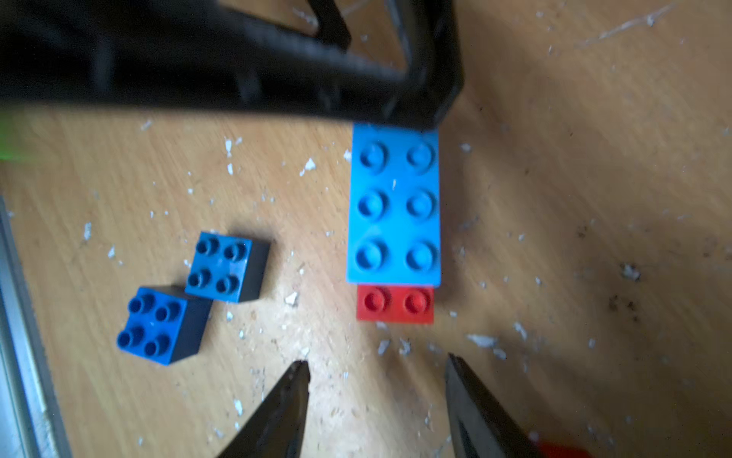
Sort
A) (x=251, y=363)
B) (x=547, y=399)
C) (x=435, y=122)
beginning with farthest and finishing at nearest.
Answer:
(x=251, y=363)
(x=547, y=399)
(x=435, y=122)

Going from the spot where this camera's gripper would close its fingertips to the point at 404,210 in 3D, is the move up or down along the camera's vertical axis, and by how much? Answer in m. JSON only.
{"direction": "up", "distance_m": 0.056}

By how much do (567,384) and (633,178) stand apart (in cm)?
10.6

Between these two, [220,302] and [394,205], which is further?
[220,302]

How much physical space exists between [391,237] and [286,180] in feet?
0.33

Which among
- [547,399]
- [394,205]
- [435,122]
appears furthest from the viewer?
[547,399]

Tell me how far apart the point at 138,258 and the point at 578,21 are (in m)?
0.31

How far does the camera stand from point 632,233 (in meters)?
0.13

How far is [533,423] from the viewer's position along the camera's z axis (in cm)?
12.2

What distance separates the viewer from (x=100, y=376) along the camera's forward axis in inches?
6.08

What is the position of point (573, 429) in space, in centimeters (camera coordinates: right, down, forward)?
(9.6, 8.8, 12.0)

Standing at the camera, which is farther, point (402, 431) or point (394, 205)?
point (402, 431)

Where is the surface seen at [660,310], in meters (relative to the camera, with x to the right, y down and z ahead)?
(0.141, 0.037, 0.124)

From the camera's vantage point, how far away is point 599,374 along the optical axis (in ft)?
0.40

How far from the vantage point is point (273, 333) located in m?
0.14

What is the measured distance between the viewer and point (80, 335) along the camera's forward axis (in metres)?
0.16

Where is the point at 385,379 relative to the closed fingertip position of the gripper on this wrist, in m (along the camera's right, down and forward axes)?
(0.008, 0.023, 0.039)

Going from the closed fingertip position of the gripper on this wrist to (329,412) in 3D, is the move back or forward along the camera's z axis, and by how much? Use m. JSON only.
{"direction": "forward", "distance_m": 0.039}

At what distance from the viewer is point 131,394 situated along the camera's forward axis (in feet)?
0.49

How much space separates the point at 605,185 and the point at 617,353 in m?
0.08

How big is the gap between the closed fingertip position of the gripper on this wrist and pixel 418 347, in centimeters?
4.7

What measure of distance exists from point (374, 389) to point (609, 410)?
11.0cm

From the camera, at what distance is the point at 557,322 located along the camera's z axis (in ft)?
0.42

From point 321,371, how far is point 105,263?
15.9 centimetres

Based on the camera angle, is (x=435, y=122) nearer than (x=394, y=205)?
Yes

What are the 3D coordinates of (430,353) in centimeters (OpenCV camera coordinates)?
(3.2, 6.1, 13.3)

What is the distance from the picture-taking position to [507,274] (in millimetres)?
135
